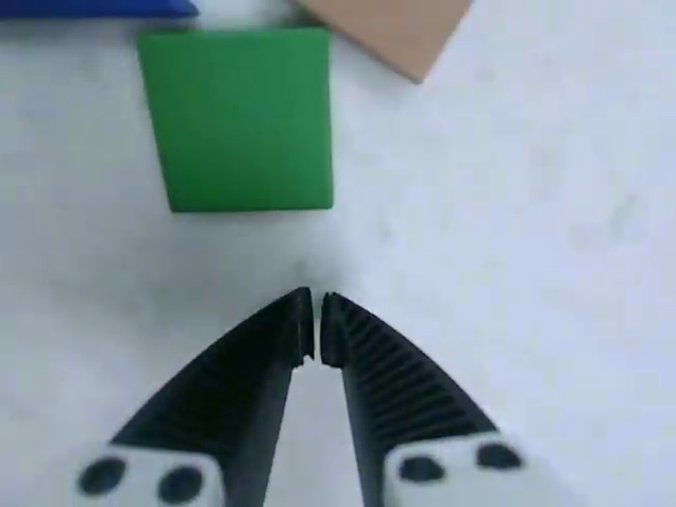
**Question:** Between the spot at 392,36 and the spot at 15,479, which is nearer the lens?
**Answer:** I'd say the spot at 392,36.

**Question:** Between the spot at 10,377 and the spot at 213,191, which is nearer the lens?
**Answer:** I'd say the spot at 213,191.

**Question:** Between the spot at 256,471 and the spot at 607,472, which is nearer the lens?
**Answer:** I'd say the spot at 256,471.

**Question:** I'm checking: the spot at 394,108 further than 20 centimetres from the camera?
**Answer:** no

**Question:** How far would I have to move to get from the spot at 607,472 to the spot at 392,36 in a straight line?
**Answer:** approx 13.8 centimetres

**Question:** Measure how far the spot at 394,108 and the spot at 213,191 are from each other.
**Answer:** I get 4.3 centimetres.

